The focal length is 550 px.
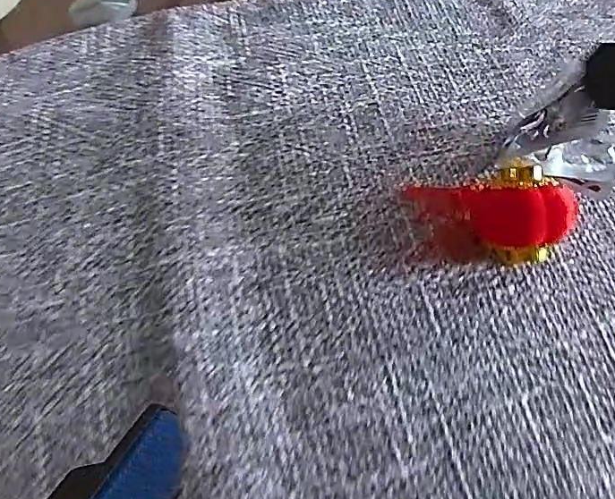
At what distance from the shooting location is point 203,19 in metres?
0.273

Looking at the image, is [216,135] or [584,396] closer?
[584,396]

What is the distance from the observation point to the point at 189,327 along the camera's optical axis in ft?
0.586

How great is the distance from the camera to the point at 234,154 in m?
0.221

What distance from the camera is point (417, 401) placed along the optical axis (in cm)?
16.2

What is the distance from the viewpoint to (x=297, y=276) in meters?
0.188

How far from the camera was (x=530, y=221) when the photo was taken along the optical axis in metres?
0.170

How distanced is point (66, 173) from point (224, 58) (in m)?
0.093

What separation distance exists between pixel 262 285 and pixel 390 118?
0.307ft

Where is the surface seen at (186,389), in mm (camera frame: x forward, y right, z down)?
(167, -39, 43)

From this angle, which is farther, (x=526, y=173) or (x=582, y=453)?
(x=526, y=173)

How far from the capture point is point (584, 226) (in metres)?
0.194

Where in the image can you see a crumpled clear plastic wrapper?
(576, 148)

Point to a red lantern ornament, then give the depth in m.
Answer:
[517,219], 0.172 m

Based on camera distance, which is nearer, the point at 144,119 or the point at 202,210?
the point at 202,210

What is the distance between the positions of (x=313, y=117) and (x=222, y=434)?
0.440ft

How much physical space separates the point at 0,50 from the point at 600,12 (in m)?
0.365

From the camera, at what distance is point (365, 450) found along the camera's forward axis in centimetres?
15.5

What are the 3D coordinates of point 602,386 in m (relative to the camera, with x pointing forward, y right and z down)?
(0.159, 0.096, 0.046)
